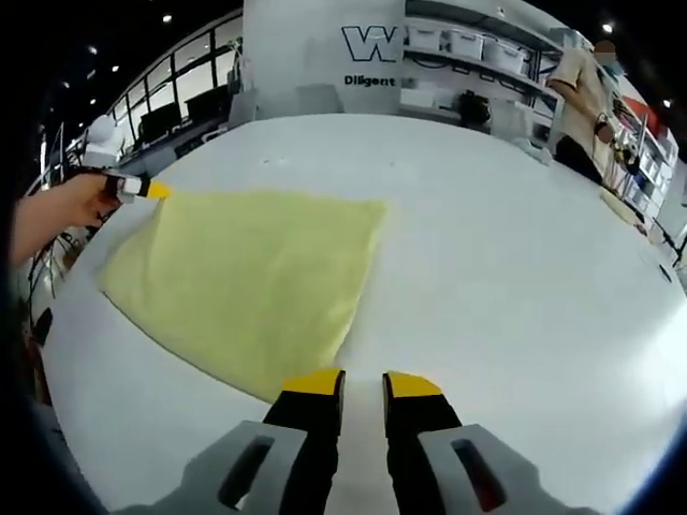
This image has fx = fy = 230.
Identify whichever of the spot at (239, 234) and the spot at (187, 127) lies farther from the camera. spot at (187, 127)
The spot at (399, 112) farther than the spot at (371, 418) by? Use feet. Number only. 4.6
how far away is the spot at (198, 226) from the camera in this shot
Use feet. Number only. 0.7
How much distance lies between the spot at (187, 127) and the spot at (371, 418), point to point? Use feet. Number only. 9.4
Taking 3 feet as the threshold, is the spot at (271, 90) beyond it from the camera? yes
